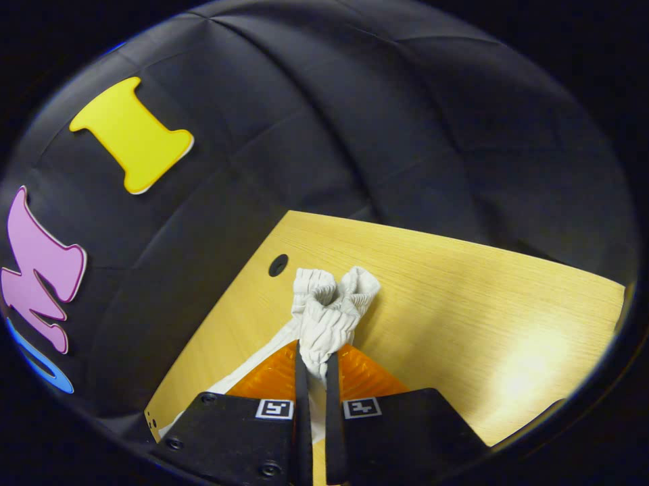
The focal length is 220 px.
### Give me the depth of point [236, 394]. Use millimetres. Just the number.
67

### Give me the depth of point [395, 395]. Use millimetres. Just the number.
62

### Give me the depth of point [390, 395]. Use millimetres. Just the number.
63

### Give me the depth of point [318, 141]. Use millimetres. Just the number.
471

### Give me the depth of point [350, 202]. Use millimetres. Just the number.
603

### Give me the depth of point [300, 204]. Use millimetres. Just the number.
535

